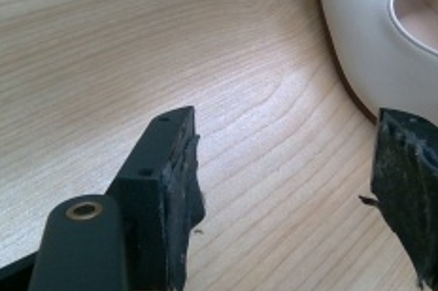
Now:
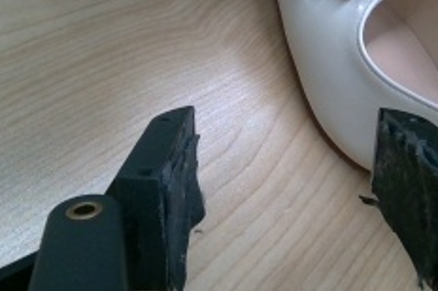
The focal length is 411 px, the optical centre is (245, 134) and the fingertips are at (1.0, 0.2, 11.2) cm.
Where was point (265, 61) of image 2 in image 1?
[302, 30]
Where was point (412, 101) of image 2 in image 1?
[436, 57]
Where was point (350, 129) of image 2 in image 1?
[378, 87]
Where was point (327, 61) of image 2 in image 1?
[360, 26]
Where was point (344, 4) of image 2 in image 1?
out of view
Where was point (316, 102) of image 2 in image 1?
[347, 65]
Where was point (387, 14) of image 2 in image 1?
out of view
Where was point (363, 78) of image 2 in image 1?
[392, 40]
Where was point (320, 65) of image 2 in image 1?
[352, 30]
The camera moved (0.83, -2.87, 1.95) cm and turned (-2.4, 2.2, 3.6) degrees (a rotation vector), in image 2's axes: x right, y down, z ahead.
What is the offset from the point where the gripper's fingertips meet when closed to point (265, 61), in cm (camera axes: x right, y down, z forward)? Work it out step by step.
In image 1: (302, 30)
Lens distortion: small
Corrected for the turn = (302, 30) rotated by (2.4, -2.2, -3.6) degrees = (279, 9)
Shift in y = 9 - 61 = -52 px
Pixels from centre = 9 - 134 = -125 px
Depth = (focal length * move down - pixels from centre * move ahead) / shift = (411 * (-2.87) - (-125) * 1.95) / (-52) = (-1179.57 - (-243.75)) / (-52) = -935.82 / (-52) = 18.0 cm
Right of the camera = (x - centre x) * depth / focal length = (265 - 245) * 18.0 / 411 = 0.9 cm
Down from the camera = (y - centre y) * depth / focal length = (61 - 134) * 18.0 / 411 = -3.2 cm
Offset = (right, down, depth) - fingertips = (0.9, -3.2, 18.0) - (1.0, 0.2, 11.2) = (-0.1, -3.4, 6.8) cm
Would closing now pinch that exact spot? no
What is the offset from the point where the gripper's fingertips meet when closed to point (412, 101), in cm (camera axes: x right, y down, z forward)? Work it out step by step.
In image 1: (436, 57)
Lens distortion: small
Corrected for the turn = (436, 57) rotated by (2.4, -2.2, -3.6) degrees = (413, 29)
Shift in y = 29 - 101 = -72 px
Pixels from centre = 29 - 134 = -105 px
Depth = (focal length * move down - pixels from centre * move ahead) / shift = (411 * (-2.87) - (-105) * 1.95) / (-72) = (-1179.57 - (-204.75)) / (-72) = -974.82 / (-72) = 13.5 cm
Right of the camera = (x - centre x) * depth / focal length = (412 - 245) * 13.5 / 411 = 5.5 cm
Down from the camera = (y - centre y) * depth / focal length = (101 - 134) * 13.5 / 411 = -1.1 cm
Offset = (right, down, depth) - fingertips = (5.5, -1.1, 13.5) - (1.0, 0.2, 11.2) = (4.5, -1.3, 2.3) cm
Would closing now pinch that exact spot? no
